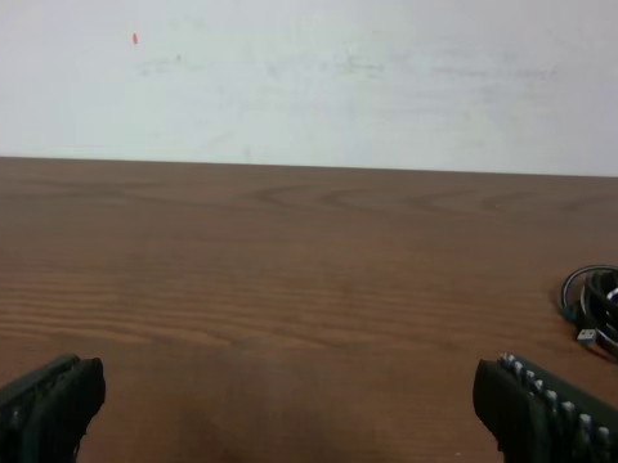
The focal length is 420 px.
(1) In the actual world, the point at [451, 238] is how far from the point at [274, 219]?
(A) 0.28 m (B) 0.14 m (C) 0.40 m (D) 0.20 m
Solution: D
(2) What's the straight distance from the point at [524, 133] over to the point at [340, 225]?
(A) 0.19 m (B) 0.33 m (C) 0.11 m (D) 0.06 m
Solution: B
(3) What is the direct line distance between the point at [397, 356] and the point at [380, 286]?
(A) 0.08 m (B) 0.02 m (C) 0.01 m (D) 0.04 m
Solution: A
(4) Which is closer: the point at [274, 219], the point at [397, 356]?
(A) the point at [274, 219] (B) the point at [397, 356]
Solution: B
